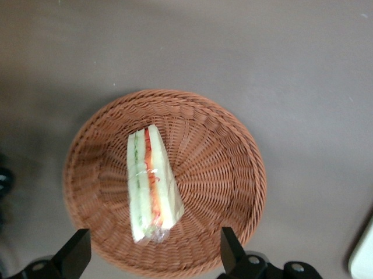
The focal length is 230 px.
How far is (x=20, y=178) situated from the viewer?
378 mm

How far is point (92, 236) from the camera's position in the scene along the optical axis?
34.5 centimetres

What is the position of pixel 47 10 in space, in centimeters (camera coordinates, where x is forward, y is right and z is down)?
(32.7, -20.5, -19.3)

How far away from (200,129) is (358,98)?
254mm

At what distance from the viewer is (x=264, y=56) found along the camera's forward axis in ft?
1.117

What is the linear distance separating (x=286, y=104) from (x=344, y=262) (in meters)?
0.314

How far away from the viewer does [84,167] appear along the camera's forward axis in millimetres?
334

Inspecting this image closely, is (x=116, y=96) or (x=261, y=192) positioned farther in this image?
(x=116, y=96)

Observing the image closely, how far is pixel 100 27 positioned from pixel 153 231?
297mm

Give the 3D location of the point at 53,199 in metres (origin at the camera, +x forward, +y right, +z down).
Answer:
(0.386, -0.231, 0.099)

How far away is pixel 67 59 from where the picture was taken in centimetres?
34.0

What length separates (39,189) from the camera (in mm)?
382

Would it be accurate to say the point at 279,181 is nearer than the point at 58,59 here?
No

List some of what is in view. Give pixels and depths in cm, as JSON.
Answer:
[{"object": "basket", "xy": [226, 174], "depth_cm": 36.0}]

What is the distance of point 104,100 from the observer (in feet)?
1.157

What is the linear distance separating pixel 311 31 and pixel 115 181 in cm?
37.9

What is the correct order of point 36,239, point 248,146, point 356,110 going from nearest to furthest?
point 248,146 < point 356,110 < point 36,239

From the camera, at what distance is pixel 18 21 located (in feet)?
1.083
